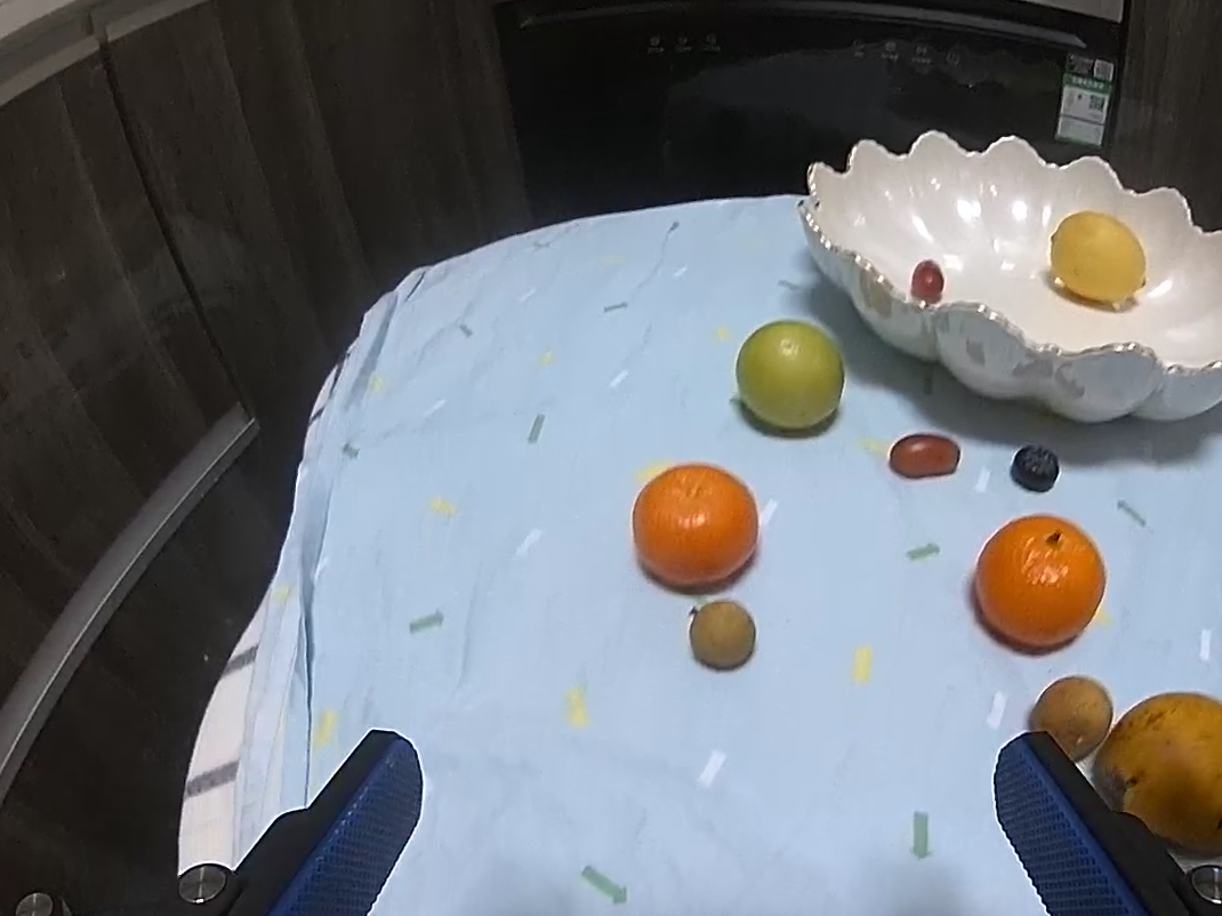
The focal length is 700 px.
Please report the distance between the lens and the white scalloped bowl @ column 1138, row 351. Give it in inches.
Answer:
9.0 inches
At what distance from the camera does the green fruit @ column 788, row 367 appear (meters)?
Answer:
0.291 meters
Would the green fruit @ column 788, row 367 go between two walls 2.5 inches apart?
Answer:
yes
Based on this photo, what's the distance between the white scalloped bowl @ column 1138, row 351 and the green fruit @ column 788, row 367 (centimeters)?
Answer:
14.6 centimeters
